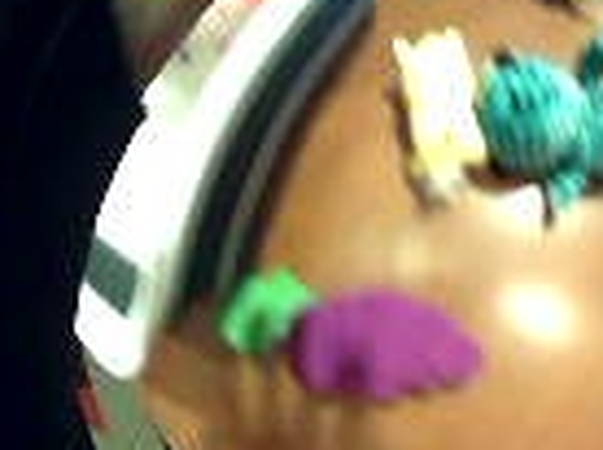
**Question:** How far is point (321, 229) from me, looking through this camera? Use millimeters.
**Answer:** about 269mm

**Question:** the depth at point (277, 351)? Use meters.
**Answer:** about 0.269m

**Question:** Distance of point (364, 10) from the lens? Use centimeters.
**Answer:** about 29.1cm

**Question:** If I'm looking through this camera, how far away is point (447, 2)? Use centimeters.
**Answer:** about 27.2cm

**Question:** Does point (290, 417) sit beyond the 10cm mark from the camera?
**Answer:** yes

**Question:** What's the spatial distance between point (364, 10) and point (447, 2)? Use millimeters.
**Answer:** about 73mm

